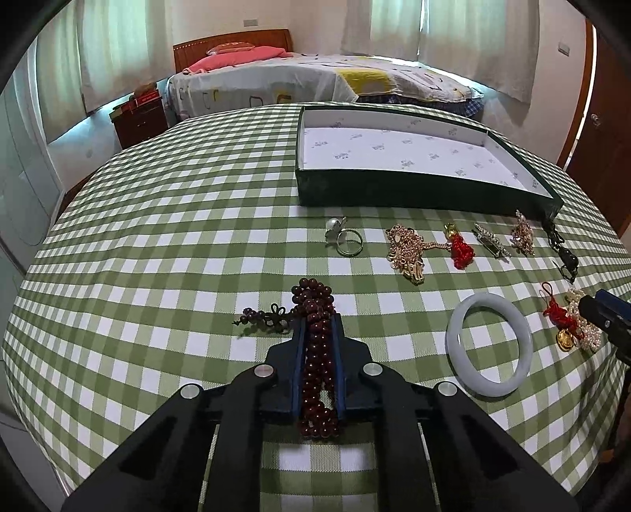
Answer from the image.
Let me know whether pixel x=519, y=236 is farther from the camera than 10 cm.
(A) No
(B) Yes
(B)
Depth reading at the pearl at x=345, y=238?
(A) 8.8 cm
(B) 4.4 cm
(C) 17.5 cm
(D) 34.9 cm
(C)
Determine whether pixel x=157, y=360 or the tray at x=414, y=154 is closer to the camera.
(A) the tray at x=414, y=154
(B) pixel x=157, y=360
(B)
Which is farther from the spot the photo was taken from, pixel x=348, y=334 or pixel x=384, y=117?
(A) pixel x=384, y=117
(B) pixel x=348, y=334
(A)
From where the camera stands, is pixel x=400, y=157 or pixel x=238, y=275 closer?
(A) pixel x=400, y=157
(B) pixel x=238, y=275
(B)
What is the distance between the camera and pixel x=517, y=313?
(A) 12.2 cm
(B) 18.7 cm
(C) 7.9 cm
(A)
